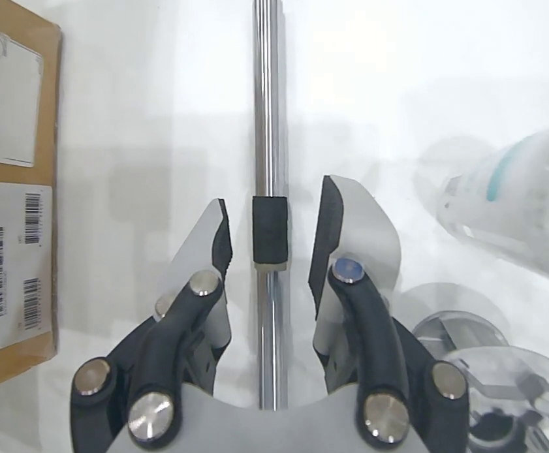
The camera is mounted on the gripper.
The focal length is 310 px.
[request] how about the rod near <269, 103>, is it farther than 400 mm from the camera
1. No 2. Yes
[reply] 1
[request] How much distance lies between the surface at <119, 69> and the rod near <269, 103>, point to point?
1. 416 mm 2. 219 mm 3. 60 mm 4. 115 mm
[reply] 4
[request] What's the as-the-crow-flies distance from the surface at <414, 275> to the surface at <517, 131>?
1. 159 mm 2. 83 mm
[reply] 2
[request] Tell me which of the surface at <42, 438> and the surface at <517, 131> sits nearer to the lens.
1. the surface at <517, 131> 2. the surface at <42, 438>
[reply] 1
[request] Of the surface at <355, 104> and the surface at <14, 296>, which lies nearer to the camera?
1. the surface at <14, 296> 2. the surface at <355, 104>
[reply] 2
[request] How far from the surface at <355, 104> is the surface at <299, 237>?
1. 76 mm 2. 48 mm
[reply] 1
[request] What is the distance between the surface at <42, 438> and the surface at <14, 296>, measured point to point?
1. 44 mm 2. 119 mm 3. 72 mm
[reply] 2
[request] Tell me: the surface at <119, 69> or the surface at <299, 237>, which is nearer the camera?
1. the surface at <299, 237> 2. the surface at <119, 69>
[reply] 1
